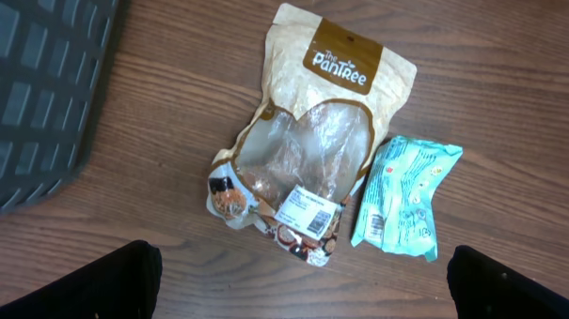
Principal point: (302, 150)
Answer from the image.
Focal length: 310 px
Prompt: Determine the 3D coordinates of the teal packet in the camera frame, defined as x forward, y left, z up, and express them in m.
Response: (0.285, -0.106, -0.011)

Prompt: Compute the offset of the beige snack pouch from the fingertips (where they meet when closed) in the camera frame, x forward, y left, z up, in m.
Response: (0.178, 0.014, 0.009)

